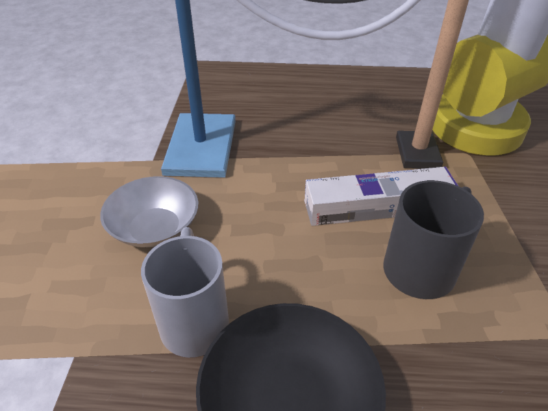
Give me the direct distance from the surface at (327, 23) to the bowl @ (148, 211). It's about 2486 mm.
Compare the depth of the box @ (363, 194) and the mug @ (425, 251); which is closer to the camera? The mug, by the look of it.
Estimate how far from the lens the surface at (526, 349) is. The surface at (526, 349) sits about 437 mm away.
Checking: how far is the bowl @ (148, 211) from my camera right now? Looks like 561 mm.
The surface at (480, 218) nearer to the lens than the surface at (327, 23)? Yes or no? yes
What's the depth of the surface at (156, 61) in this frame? 2411 mm or so.
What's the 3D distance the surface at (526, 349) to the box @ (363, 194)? Just about 221 mm.
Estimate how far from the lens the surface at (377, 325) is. It's 454 mm away.
